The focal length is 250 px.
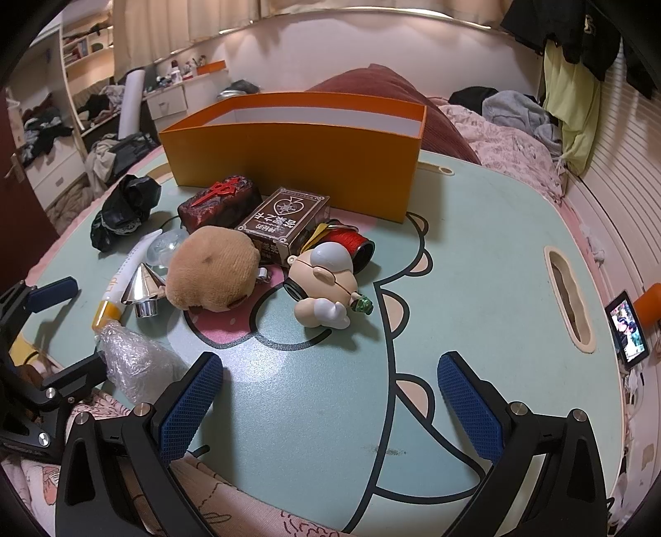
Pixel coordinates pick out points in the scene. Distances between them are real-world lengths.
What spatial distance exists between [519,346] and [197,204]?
0.227 meters

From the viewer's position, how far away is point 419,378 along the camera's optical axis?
110 mm

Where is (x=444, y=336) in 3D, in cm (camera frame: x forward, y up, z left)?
(12.3, -2.9, -6.1)

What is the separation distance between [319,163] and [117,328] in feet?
0.520

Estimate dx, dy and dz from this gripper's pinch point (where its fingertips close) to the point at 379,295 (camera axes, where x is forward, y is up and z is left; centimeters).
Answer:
(1.1, 2.9, -2.6)

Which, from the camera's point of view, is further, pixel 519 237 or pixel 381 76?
pixel 381 76

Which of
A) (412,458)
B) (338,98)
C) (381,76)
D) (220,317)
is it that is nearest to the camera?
(412,458)

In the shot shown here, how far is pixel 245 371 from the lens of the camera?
0.368 ft

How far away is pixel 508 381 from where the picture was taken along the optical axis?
0.340 feet

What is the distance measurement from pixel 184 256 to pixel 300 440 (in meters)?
0.107

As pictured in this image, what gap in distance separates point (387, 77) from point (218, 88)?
1.468m

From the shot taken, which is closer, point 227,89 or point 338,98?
point 338,98

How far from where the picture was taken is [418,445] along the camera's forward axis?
89mm

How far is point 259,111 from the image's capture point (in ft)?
0.838

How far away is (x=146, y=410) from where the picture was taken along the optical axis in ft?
0.205

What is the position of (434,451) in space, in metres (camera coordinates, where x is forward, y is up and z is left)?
(0.087, -0.074, -0.046)

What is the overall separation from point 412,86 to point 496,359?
46.3 centimetres

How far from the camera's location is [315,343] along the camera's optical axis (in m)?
0.122

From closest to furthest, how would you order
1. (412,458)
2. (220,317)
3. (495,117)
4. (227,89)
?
1. (412,458)
2. (220,317)
3. (495,117)
4. (227,89)

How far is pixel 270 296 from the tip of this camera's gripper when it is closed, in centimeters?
4.6

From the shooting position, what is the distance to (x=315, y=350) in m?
0.120

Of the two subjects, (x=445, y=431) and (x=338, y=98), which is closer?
(x=445, y=431)

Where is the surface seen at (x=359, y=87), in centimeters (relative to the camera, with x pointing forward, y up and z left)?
(29.6, 28.8, -4.3)

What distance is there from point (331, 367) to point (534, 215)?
0.259 metres

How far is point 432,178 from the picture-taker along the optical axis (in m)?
0.230

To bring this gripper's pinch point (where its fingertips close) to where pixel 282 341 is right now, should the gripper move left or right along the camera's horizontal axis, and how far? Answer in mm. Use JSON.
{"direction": "left", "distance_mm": 25}

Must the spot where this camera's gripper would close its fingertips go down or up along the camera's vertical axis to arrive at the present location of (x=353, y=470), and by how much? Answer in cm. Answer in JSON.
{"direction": "down", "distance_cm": 4.2}
